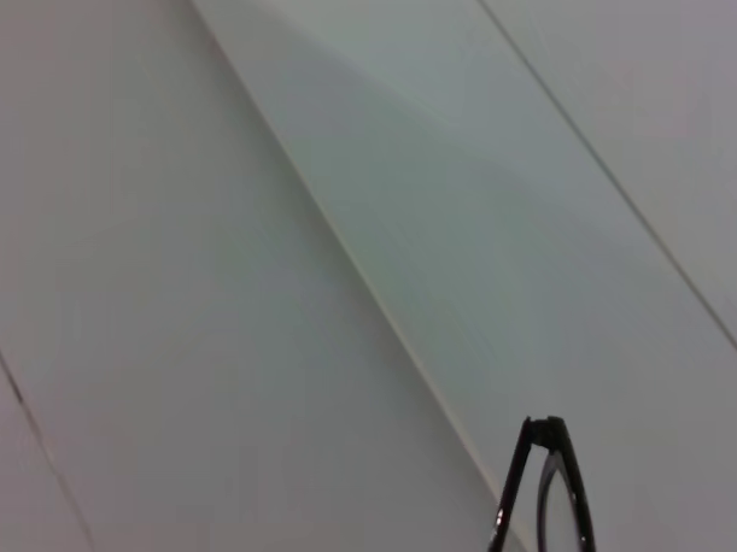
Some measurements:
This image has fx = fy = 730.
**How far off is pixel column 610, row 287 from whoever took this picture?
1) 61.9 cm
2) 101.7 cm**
1

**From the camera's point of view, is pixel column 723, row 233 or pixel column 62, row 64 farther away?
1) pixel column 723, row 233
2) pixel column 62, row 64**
2

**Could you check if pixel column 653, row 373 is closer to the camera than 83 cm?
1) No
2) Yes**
2

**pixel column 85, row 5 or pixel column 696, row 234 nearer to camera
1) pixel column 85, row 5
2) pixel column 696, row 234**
2

